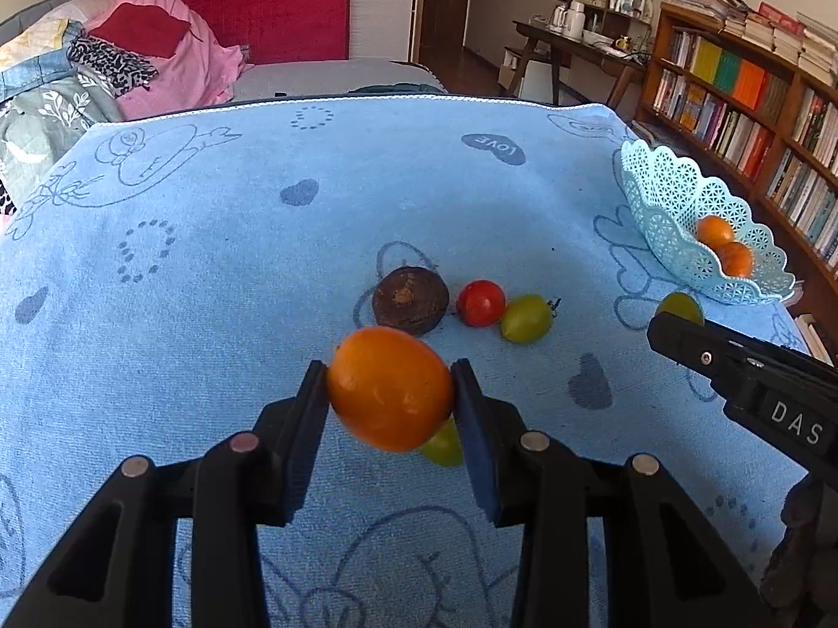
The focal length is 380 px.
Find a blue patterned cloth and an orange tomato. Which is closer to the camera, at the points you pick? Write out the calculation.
Blue patterned cloth: pixel (209, 298), depth ~ 21.2 cm
Orange tomato: pixel (391, 388), depth ~ 10.2 cm
Comparison: 10.2 < 21.2
Answer: orange tomato
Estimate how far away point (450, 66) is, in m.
3.636
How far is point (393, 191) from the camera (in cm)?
30.4
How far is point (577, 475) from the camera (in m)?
0.061
